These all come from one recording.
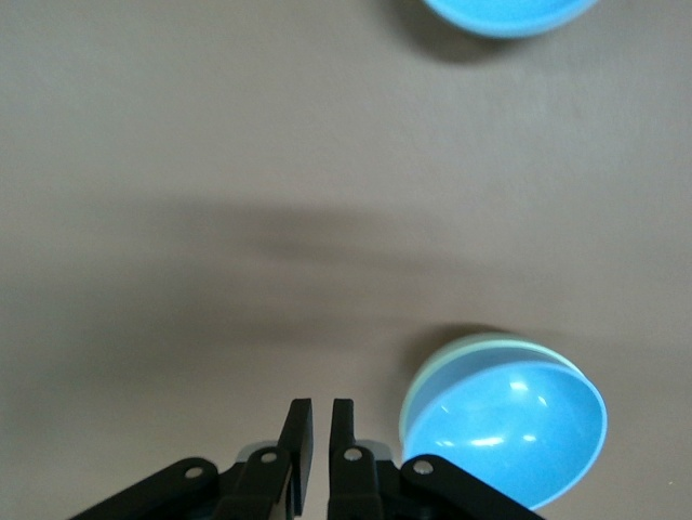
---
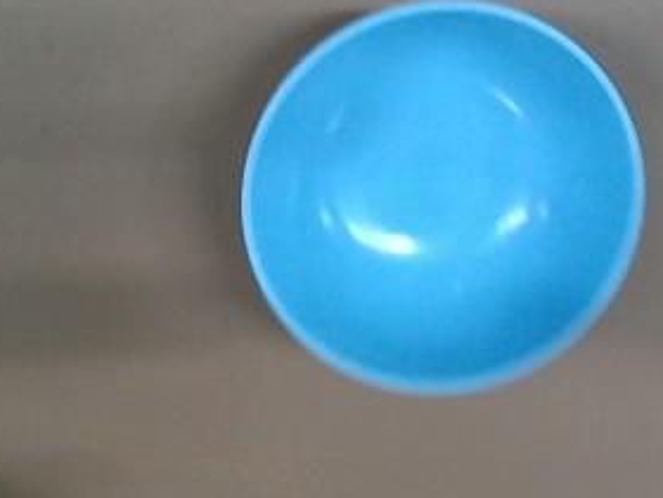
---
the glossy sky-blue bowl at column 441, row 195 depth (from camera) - 0.348 metres
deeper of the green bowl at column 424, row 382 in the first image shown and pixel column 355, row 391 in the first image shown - pixel column 355, row 391 in the first image shown
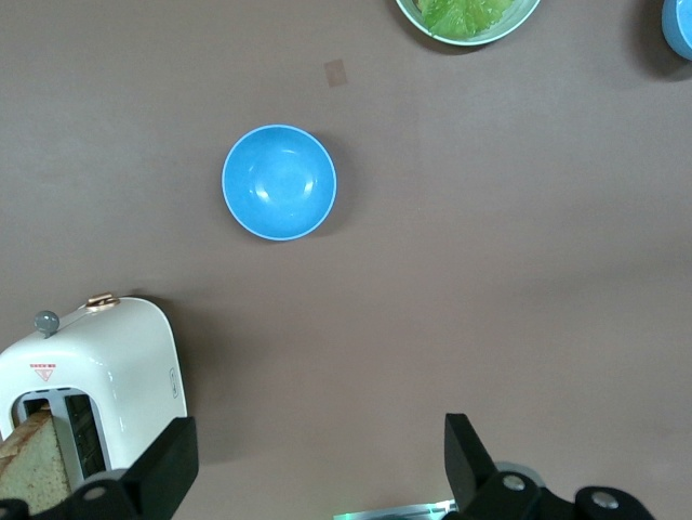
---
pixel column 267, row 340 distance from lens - 0.589 metres
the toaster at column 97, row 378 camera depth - 0.424 metres
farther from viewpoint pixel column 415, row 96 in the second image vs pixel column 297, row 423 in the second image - pixel column 297, row 423 in the second image
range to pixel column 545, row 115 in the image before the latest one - 0.325 metres
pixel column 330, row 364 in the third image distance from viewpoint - 0.598 metres
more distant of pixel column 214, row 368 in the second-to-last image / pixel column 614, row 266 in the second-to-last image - pixel column 214, row 368 in the second-to-last image
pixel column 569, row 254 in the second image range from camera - 0.333 metres
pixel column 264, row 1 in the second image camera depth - 0.337 metres
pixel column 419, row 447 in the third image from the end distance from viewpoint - 0.290 metres
